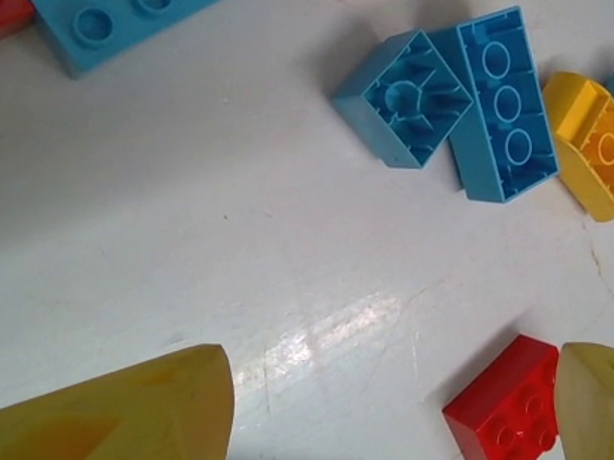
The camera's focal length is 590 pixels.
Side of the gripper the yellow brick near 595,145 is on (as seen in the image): right
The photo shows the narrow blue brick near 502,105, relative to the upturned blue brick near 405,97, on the right.
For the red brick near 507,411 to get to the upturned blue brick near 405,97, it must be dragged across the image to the left.
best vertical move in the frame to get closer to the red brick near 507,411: down
